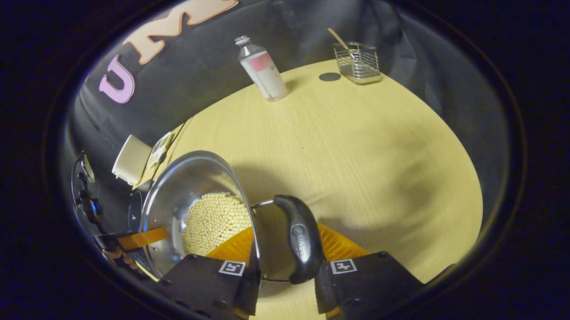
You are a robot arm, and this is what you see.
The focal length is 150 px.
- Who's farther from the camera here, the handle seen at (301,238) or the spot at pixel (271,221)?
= spot at pixel (271,221)
